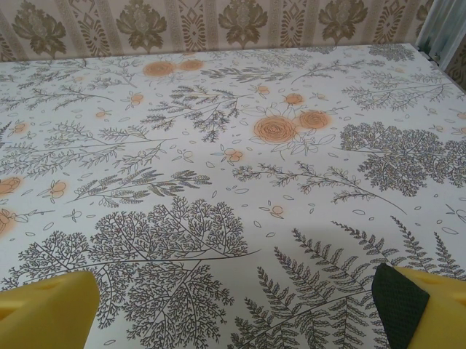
Robot, is the sheet at (231, 190) under 30 cm from your finger tips? Write 1 for yes and 0 for no.
Answer:
1
